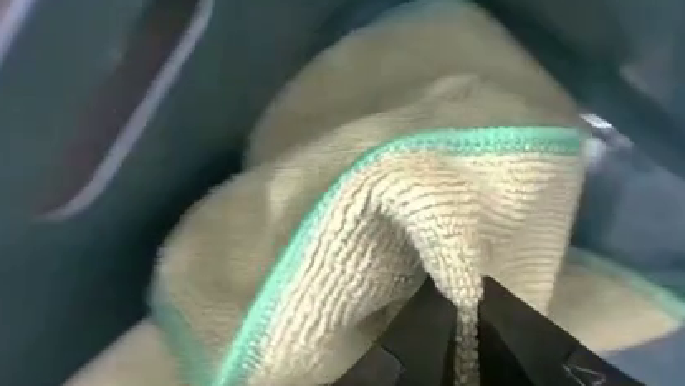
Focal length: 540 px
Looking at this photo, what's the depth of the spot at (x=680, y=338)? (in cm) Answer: 19
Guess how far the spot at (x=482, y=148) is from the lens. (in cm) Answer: 10
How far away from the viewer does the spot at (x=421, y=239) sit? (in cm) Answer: 9
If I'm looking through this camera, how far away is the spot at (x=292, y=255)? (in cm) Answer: 11
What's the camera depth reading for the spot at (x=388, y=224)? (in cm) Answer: 10
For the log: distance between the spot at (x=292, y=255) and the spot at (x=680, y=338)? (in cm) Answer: 17
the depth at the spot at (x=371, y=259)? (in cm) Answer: 10
